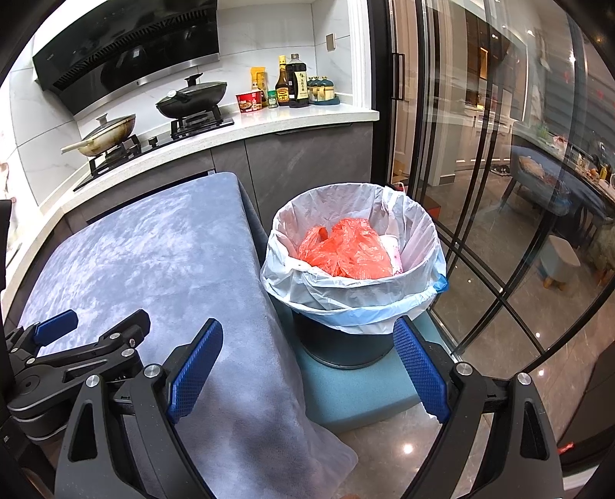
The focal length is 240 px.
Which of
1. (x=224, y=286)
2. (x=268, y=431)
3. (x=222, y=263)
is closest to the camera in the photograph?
(x=268, y=431)

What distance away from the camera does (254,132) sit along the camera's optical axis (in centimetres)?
69.9

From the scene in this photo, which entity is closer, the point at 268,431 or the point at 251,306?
the point at 268,431

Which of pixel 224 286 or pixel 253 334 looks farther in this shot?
pixel 224 286

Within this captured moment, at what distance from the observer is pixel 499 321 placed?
91.6 cm

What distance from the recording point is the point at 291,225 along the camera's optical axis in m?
0.385

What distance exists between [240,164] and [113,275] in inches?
23.44

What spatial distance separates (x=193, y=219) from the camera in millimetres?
389

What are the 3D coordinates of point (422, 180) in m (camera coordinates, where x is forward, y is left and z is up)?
(0.789, -0.423, 0.290)

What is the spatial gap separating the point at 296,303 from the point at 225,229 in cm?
16.5

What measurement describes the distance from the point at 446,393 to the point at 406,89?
3.345 feet

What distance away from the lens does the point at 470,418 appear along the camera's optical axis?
4.4 cm

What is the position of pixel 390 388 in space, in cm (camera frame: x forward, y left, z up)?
(40.5, -16.2, -26.0)

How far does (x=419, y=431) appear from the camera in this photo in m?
0.560

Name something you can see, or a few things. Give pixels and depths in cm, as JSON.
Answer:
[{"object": "lined trash bin", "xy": [358, 296], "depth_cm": 26.3}]

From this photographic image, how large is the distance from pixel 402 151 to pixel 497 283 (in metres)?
0.644

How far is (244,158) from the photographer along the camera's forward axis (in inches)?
29.75

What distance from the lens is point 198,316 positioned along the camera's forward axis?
238 mm
